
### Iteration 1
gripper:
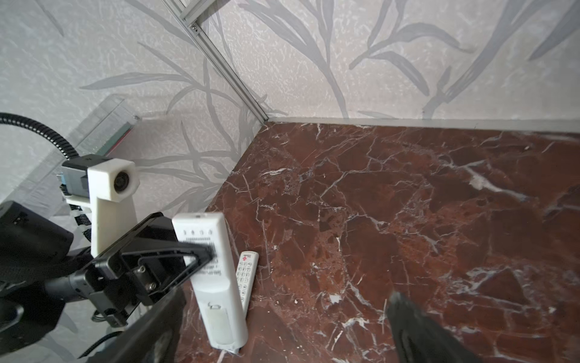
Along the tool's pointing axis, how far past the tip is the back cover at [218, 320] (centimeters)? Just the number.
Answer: 8.3

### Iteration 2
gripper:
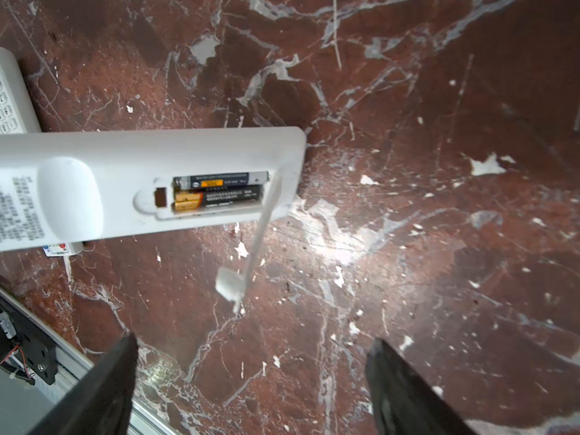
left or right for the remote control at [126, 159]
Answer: left
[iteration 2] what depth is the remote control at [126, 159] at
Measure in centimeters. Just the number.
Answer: 12.3

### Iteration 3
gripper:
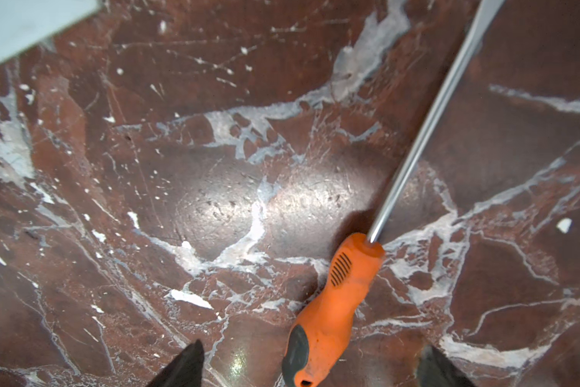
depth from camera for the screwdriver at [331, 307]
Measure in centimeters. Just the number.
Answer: 12.8
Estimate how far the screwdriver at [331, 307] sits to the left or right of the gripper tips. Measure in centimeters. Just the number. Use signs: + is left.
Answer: -1.3

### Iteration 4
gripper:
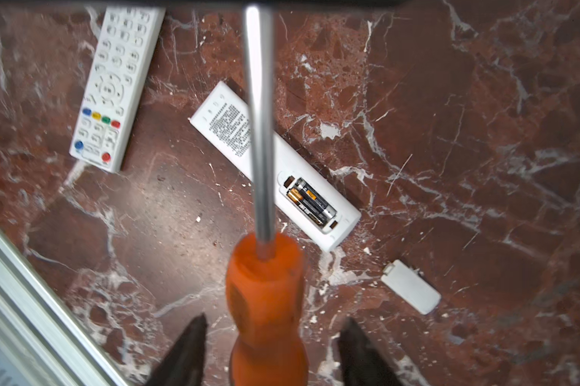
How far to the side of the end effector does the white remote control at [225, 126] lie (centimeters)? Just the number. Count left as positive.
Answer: 3.8
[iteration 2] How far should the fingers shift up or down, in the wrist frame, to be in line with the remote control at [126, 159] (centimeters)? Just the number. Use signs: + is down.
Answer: -3.9

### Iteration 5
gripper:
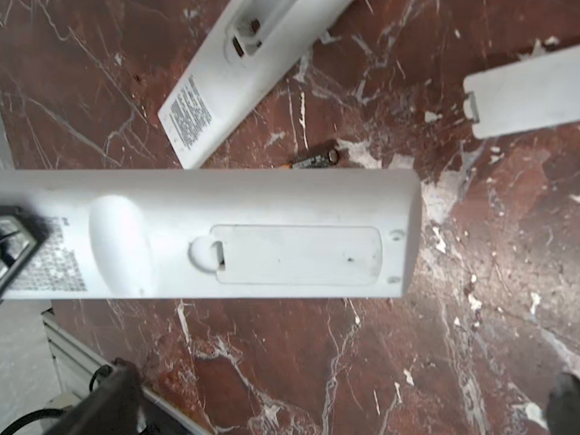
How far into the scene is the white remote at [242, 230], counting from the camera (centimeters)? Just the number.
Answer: 14.1

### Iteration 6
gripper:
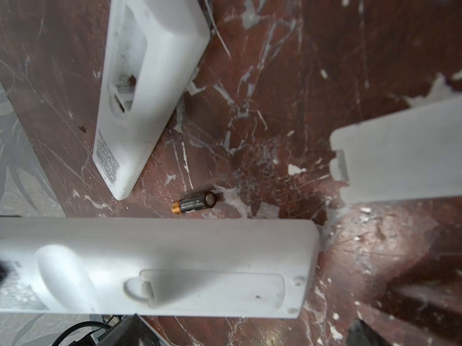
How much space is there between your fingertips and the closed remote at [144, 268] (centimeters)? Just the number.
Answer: 4.5
